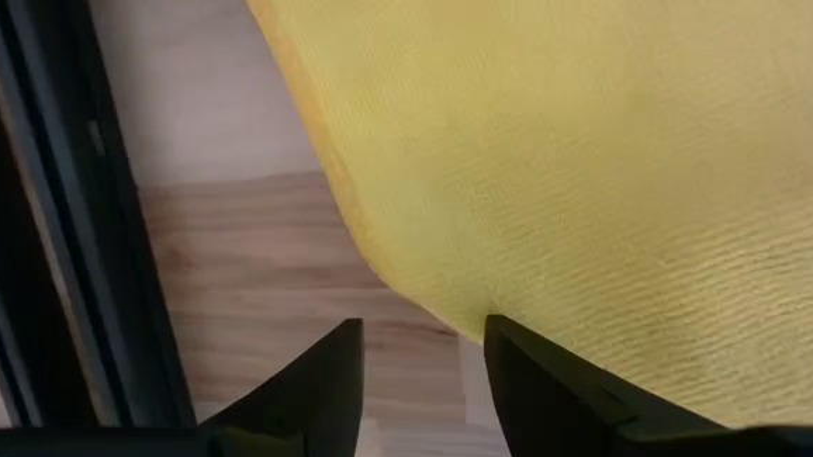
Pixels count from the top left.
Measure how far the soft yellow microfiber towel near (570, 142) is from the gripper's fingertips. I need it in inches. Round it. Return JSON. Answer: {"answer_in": 2}
